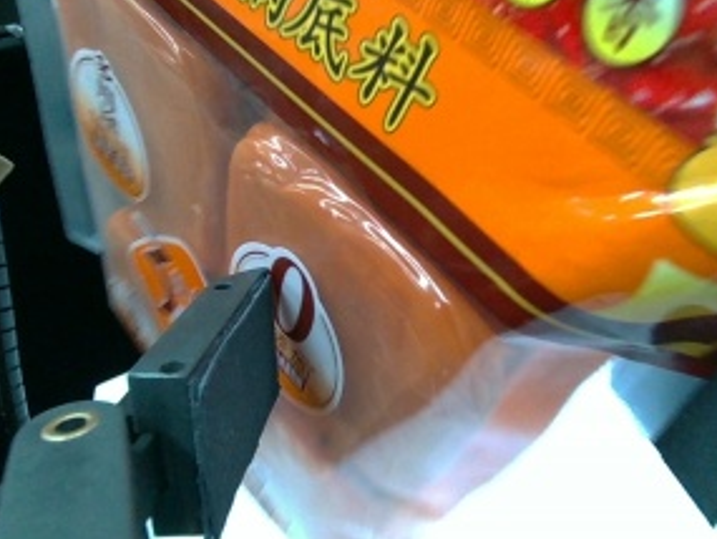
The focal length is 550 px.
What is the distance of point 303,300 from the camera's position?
0.094 meters

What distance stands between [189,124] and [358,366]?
0.185 feet

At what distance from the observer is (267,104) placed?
0.284 ft

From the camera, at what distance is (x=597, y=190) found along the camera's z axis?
0.058 meters

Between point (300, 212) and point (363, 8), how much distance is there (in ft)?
0.102

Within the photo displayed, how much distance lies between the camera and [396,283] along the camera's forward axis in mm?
79

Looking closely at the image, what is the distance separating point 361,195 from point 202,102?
0.039m

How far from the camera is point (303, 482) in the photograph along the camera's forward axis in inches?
4.86

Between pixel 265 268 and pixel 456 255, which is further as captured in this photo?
pixel 265 268

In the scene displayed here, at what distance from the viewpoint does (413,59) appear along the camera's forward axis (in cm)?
6.7

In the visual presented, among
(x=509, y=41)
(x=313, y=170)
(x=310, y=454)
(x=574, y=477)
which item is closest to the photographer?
(x=509, y=41)

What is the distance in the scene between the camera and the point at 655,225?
54 millimetres

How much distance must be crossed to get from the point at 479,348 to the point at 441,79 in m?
0.035

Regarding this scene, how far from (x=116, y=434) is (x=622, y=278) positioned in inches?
2.45

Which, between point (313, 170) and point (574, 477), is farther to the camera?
point (574, 477)

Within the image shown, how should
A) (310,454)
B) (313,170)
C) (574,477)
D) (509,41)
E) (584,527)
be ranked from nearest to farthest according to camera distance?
(509,41) → (313,170) → (310,454) → (584,527) → (574,477)

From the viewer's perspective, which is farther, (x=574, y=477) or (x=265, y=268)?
(x=574, y=477)

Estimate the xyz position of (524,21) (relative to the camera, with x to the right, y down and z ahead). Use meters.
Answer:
(0.018, -0.027, 0.059)

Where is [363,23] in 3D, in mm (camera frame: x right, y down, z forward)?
(1, -32, 70)

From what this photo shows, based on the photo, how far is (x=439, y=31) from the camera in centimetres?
6.5

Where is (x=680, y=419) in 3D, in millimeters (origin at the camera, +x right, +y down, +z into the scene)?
(49, 23, 80)

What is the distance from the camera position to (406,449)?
0.089 metres

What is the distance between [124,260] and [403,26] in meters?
0.133
